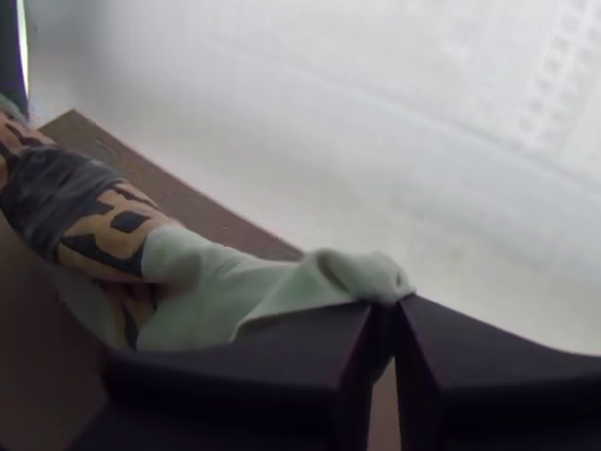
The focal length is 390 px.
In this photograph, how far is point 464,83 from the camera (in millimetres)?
437

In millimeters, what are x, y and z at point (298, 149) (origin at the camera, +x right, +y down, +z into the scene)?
(-5, -122, 625)

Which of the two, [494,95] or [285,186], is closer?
[494,95]

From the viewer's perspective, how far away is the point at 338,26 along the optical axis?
48.2 cm

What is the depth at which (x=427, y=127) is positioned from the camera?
49.7 centimetres

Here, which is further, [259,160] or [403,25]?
[259,160]

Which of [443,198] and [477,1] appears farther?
[443,198]

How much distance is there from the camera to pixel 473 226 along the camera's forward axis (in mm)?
537

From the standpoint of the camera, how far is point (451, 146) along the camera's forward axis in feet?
1.62

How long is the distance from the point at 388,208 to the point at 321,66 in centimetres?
24.0

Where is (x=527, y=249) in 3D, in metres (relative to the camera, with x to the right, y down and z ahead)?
(0.329, 0.040, 0.506)

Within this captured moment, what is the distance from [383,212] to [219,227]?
25.6 cm

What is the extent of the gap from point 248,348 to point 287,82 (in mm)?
563

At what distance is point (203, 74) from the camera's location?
63.9cm

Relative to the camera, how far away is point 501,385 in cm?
3.5

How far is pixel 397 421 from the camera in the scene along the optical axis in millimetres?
394

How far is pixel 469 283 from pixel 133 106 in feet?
2.45

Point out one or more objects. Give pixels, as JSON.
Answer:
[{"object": "shirt", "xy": [205, 283]}]
